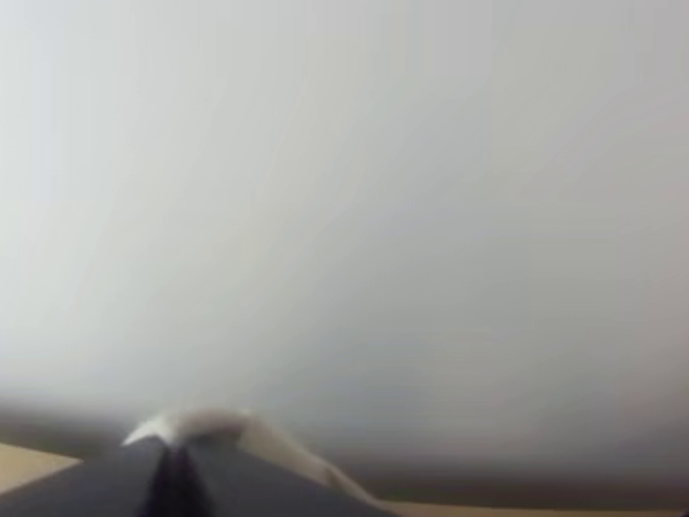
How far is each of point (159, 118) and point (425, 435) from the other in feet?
1.350

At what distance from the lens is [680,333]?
572mm

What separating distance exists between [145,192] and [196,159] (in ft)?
0.203

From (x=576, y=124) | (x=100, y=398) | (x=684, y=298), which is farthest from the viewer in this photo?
(x=100, y=398)

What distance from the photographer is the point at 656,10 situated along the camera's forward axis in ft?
1.403

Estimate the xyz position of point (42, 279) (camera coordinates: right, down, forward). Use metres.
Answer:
(-0.309, 0.021, 0.643)

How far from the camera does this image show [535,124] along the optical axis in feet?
1.607

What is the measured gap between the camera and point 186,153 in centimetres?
54.3

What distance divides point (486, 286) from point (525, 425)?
0.178m

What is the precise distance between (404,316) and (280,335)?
0.121 meters

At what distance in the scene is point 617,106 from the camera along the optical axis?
1.547ft

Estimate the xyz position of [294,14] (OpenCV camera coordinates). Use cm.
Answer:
(-3.0, -17.7, 46.8)

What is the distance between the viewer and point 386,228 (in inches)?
21.93

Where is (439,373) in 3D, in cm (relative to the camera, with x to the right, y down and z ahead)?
(9.3, 10.7, 63.4)

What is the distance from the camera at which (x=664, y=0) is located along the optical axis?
16.62 inches

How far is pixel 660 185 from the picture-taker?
501mm

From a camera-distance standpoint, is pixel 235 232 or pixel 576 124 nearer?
pixel 576 124

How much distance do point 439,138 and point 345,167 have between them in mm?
79

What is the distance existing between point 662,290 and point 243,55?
0.405 m

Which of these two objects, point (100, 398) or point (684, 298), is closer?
point (684, 298)

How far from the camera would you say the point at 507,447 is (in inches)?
26.64

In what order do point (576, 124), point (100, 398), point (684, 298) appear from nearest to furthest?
1. point (576, 124)
2. point (684, 298)
3. point (100, 398)

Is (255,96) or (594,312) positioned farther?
(594,312)
